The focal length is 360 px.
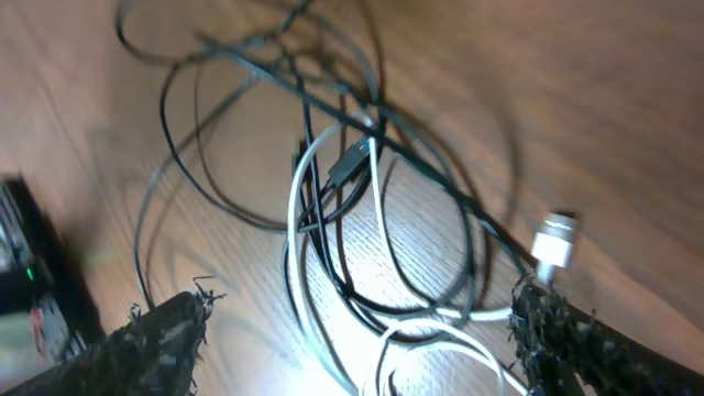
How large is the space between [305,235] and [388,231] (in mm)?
70

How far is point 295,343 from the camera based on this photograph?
0.28m

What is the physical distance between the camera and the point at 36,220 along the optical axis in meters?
0.50

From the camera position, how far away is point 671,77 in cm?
16.9

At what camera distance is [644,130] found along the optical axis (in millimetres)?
174

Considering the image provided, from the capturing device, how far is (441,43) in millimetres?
224

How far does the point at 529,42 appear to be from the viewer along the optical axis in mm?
200

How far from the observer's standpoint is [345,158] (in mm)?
246

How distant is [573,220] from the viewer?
188 millimetres

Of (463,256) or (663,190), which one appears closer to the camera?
(663,190)

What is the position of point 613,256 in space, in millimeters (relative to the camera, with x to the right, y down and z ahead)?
(134, 31, 179)

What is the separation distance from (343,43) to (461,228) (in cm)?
15.5

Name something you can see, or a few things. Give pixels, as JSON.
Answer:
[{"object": "white cable", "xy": [293, 220]}]

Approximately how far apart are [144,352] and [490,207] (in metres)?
0.18

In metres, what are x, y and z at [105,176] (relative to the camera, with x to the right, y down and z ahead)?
(-0.291, -0.024, 0.423)

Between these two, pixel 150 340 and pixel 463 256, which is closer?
pixel 150 340

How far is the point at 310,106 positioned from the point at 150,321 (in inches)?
8.44
